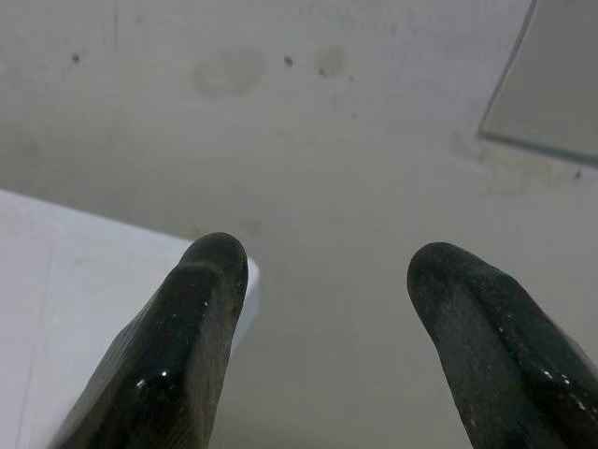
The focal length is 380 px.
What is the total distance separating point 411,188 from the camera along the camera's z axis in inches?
16.39

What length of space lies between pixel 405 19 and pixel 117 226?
0.352 meters

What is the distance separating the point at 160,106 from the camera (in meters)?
0.443

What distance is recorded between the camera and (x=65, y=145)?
494mm

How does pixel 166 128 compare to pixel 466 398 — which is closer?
pixel 466 398

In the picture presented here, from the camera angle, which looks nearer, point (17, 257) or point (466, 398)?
point (466, 398)

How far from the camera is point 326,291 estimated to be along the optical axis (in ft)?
1.631

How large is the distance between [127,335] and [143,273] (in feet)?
1.003

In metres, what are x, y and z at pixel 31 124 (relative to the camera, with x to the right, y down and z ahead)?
(-0.348, -0.128, 0.493)

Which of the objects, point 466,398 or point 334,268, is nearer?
point 466,398

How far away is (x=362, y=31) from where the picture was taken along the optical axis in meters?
0.365

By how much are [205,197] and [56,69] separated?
229 millimetres

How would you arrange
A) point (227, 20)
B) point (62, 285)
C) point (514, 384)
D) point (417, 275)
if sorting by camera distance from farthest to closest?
point (227, 20), point (62, 285), point (417, 275), point (514, 384)

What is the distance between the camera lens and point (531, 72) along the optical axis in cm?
34.6

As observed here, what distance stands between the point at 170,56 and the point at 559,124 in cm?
40.1

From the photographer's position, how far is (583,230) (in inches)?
15.57

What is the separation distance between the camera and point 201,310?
6.6cm

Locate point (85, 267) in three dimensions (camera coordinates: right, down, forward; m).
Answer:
(-0.191, 0.039, 0.339)

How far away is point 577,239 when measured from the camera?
400 millimetres

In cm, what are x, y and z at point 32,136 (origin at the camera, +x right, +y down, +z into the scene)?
(-35.1, -11.5, 49.9)

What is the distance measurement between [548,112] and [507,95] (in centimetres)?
4.0

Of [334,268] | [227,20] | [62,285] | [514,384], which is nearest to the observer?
[514,384]

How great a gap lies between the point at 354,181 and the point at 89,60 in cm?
33.5
